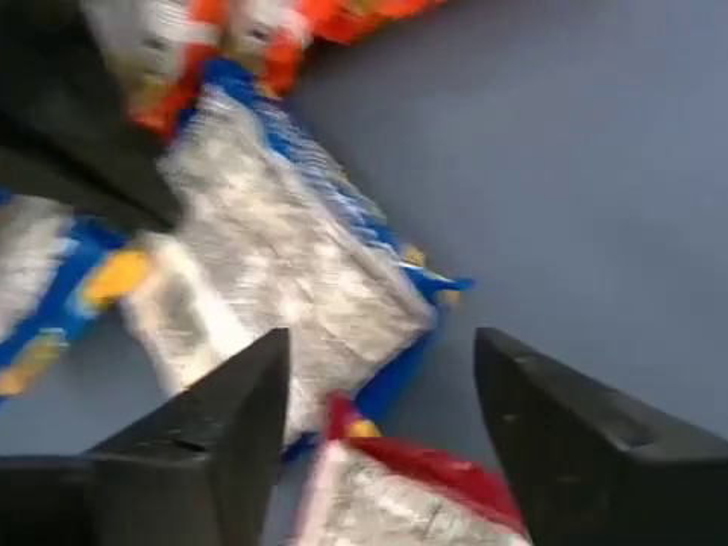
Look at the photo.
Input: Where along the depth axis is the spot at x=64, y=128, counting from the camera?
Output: 5.5 inches.
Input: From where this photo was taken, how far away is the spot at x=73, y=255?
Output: 6.5 inches.
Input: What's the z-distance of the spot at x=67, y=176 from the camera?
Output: 5.9 inches.
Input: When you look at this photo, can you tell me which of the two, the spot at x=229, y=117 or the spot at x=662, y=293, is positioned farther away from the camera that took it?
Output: The spot at x=229, y=117.
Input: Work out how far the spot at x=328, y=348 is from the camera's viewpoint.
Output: 5.9 inches.
